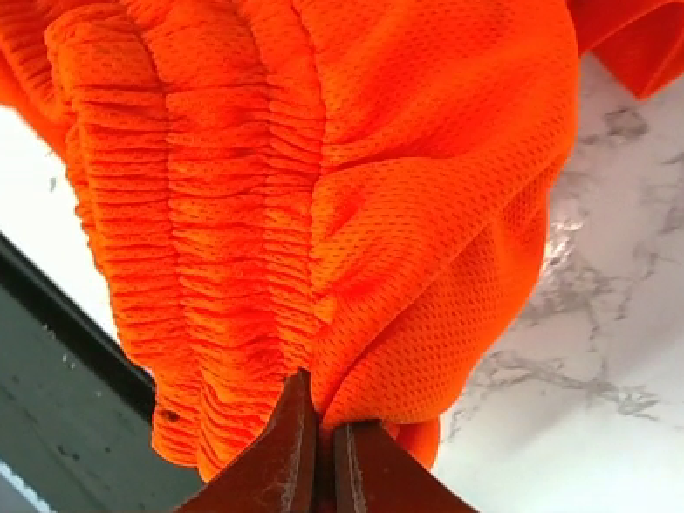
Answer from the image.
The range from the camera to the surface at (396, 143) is 130mm.
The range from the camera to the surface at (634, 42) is 200mm.
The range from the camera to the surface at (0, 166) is 331mm.
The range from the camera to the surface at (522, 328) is 248mm.
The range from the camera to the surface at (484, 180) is 123mm.
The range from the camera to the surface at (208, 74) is 141mm.
